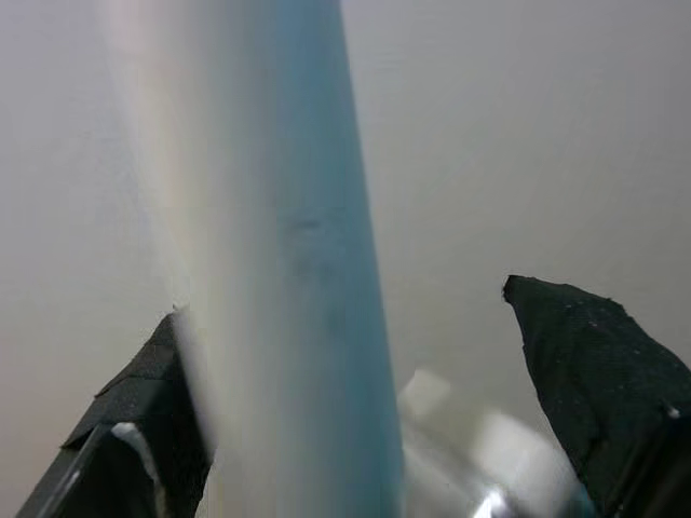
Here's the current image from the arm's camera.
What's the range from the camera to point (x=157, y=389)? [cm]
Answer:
6.7 centimeters.
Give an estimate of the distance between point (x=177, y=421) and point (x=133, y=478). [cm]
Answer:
1.0 centimeters.
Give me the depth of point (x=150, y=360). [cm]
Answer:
7.1 centimeters.
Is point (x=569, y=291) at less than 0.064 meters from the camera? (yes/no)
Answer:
No.
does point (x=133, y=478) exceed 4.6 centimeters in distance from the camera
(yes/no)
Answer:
Yes.
